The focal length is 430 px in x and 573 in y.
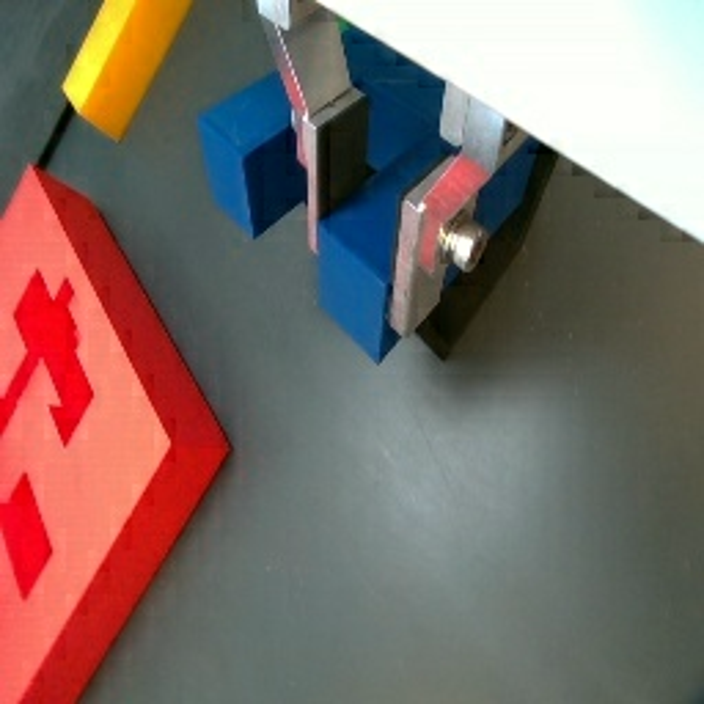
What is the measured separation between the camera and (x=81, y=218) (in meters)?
0.329

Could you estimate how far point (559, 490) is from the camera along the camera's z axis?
0.646ft

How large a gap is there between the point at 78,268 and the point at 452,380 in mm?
245

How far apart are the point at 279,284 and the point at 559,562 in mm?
194

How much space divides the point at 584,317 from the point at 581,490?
0.198ft

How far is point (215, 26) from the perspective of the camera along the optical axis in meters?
0.340

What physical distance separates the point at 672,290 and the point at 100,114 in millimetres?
402

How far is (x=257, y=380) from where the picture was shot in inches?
10.85

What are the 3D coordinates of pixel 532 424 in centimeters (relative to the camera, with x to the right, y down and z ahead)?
(9.0, 2.5, 20.6)

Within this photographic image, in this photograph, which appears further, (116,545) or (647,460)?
(116,545)

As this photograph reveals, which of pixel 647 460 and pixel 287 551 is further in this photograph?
pixel 287 551

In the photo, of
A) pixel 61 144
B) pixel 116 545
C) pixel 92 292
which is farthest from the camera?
pixel 61 144

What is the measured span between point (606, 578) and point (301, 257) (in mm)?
206

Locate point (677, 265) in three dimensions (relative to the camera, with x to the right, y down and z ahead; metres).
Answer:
(0.149, -0.030, 0.190)

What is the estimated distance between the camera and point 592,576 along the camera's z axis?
7.35 inches

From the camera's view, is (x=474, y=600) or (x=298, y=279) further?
(x=298, y=279)

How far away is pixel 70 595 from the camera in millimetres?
245

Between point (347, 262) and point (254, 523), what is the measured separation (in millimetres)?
160

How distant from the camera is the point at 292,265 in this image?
27.7 cm

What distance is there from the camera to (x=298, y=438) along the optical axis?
0.258 meters

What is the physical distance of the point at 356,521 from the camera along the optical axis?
0.773 feet

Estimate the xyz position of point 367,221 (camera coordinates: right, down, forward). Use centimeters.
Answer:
(0.9, -3.6, 15.6)

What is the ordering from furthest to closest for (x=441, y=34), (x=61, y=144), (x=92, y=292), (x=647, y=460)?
(x=61, y=144) > (x=92, y=292) > (x=647, y=460) > (x=441, y=34)
